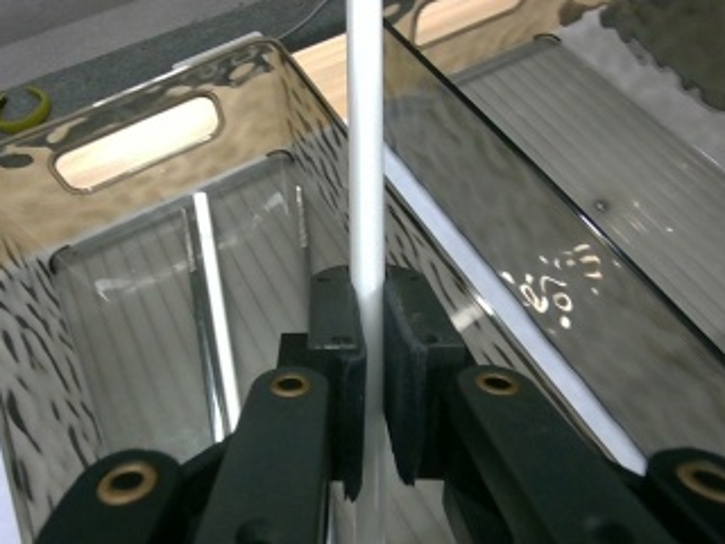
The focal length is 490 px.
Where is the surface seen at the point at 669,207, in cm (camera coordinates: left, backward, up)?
(-16.5, -27.7, 3.5)

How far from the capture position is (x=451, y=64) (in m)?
0.319

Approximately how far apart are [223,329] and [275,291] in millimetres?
32

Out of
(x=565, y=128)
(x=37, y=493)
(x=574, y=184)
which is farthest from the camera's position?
(x=565, y=128)

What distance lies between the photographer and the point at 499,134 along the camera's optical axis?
201 mm

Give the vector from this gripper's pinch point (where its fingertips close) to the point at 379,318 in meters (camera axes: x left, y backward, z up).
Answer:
(-0.003, 0.018, -0.001)

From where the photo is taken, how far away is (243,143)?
0.273 m

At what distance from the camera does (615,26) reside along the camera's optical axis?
1.029 feet

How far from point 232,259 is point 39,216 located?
98 millimetres

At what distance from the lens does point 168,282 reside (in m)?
0.247

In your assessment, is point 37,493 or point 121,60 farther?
point 121,60

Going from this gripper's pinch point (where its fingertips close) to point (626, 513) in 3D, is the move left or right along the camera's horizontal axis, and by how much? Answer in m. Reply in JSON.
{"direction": "right", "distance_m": 0.025}

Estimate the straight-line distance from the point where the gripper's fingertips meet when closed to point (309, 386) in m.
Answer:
0.046

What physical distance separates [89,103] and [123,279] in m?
1.267

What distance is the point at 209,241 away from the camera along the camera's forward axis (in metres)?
0.259

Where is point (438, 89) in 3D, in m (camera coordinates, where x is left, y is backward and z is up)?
(-0.033, -0.222, 0.081)

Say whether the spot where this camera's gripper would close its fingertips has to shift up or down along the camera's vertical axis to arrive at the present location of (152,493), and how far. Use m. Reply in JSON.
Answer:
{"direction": "down", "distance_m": 0.017}

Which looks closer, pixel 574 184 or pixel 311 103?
pixel 311 103

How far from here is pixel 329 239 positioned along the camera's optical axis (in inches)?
10.28

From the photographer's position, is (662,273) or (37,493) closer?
(37,493)

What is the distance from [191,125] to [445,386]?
21.5cm

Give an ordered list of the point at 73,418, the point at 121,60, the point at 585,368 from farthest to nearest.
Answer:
the point at 121,60
the point at 585,368
the point at 73,418

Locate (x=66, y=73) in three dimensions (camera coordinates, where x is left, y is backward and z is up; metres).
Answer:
(0.832, -1.315, 0.559)

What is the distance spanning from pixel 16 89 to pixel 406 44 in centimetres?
147.7

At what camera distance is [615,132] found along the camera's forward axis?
303 mm

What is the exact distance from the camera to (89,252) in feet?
0.835

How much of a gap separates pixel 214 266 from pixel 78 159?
0.081 m
